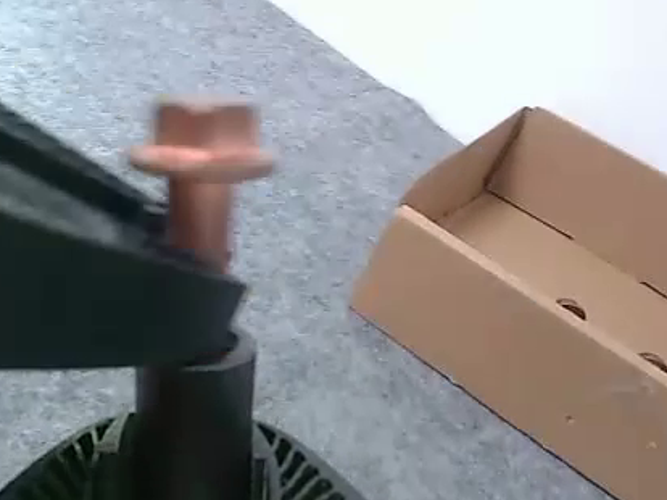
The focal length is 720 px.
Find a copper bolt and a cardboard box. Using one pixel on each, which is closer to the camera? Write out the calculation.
Copper bolt: at (205, 147), depth ≈ 10.4 cm
Cardboard box: at (540, 223), depth ≈ 48.5 cm
Compare the depths: 10.4 < 48.5
Answer: copper bolt
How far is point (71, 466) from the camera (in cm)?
11.0
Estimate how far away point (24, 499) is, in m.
0.10
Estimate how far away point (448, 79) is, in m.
0.55
